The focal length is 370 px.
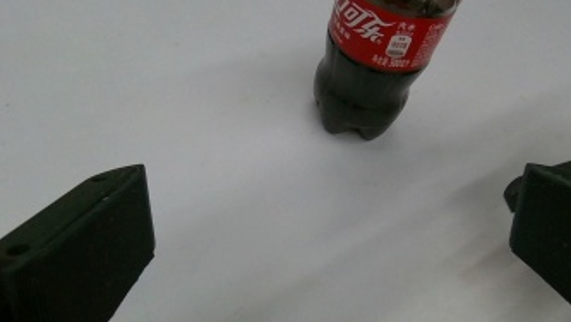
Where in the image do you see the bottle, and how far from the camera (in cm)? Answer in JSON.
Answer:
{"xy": [381, 52], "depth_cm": 18.9}

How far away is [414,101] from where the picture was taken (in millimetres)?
281

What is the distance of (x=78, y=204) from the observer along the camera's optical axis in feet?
0.242

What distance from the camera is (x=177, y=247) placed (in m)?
0.196

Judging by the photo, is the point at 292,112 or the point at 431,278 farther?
the point at 292,112

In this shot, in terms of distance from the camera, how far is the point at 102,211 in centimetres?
7.4

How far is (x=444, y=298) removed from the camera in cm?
19.5

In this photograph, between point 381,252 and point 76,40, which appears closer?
point 381,252

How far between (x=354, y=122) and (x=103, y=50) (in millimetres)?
184

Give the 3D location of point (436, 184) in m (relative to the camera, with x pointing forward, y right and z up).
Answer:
(0.239, 0.099, -0.015)

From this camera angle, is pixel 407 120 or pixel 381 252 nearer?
pixel 381 252

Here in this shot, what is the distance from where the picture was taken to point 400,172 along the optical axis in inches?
9.50

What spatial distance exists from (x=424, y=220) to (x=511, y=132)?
11.9cm

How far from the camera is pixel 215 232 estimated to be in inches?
8.00

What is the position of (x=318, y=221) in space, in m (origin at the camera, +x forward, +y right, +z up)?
(0.214, 0.019, -0.035)

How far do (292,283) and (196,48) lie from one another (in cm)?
18.9

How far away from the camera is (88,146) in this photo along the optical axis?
0.226 m

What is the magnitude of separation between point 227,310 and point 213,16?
23.4cm
